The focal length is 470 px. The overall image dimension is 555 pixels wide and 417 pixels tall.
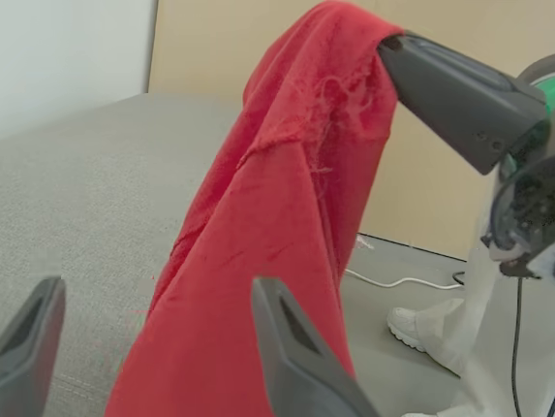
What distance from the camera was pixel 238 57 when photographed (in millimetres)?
1538

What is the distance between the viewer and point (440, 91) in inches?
7.91

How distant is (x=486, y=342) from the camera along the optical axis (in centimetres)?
74.6

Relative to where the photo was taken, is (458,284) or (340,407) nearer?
(340,407)

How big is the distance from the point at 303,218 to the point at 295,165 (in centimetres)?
2.0

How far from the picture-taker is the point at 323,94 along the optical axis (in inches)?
7.56

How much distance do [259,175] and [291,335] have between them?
0.311 feet

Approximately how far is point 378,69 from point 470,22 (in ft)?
4.729

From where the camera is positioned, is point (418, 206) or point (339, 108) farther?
point (418, 206)

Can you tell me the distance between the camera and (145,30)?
1472 millimetres

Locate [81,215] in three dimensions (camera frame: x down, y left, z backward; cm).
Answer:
(0.5, 21.8, -50.3)

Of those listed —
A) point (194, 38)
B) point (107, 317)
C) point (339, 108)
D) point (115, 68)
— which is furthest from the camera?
point (194, 38)

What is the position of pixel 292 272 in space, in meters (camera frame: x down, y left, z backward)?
(0.023, -0.006, -0.176)

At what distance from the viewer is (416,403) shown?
3.051 feet

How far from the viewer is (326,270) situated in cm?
17.7

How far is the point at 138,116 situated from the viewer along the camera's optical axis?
38.44 inches

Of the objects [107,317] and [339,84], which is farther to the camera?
[107,317]

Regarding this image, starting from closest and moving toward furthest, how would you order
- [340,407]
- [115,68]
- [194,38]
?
[340,407]
[115,68]
[194,38]

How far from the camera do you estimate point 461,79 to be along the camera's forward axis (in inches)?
7.89

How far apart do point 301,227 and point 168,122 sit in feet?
2.787

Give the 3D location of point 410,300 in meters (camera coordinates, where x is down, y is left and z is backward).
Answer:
(0.249, -0.348, -1.349)

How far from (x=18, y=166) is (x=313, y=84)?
533mm

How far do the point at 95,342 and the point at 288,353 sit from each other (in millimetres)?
312
